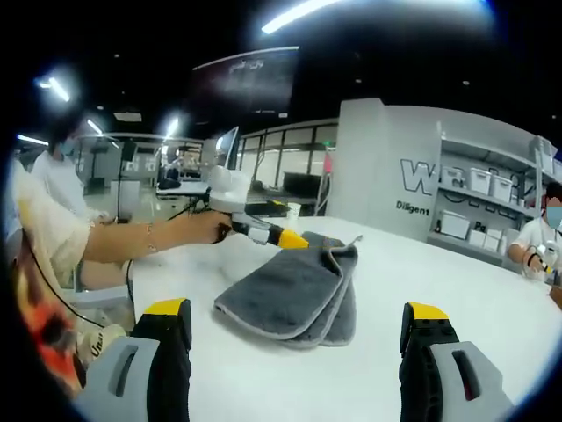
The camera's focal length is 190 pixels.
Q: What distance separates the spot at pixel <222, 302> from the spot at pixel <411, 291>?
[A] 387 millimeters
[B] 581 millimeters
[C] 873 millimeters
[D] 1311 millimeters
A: [A]
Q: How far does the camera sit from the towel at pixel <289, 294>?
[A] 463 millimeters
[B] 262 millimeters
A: [B]
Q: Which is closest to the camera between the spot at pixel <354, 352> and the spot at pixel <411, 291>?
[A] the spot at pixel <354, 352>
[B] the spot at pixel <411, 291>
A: [A]
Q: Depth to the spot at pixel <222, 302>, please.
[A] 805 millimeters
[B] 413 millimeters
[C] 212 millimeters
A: [C]
